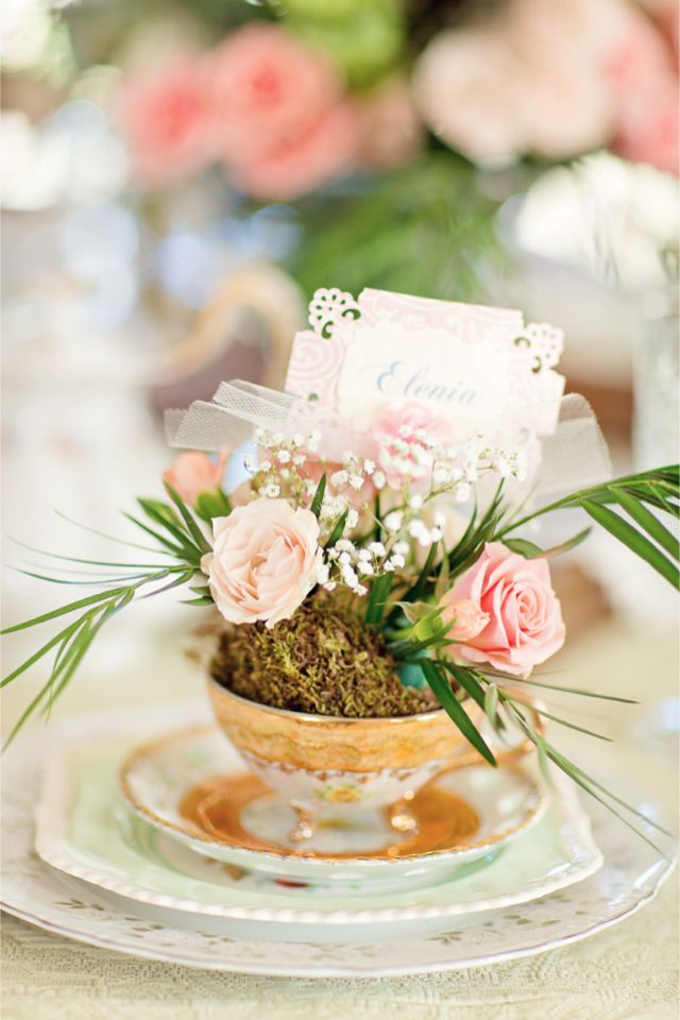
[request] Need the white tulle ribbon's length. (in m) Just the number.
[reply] 0.142
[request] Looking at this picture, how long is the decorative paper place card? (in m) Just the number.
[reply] 0.088
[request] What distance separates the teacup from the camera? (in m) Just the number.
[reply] 0.576
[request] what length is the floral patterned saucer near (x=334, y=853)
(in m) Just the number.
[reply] 0.137
